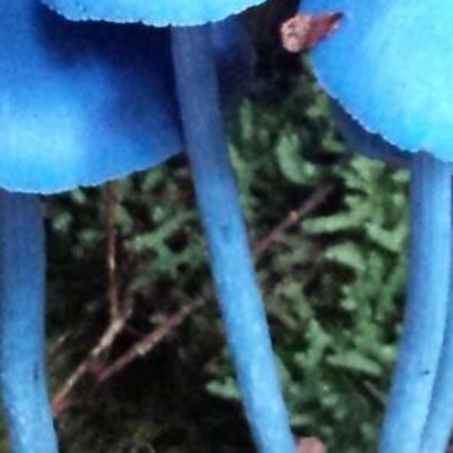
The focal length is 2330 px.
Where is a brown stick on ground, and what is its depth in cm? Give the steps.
Position in the image: (169, 321)
Endpoints: (52, 401), (332, 189)
Span in the image = √((332 − 52)² + (401 − 189)²) = 351 px
Physical span ≈ 3.5 cm
Depth = focal length × physical span / span in the image = 2330 × 3.5 / 351 = 23.2 cm
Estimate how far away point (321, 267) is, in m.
0.239
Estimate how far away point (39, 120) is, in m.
0.185
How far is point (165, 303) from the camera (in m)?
0.238
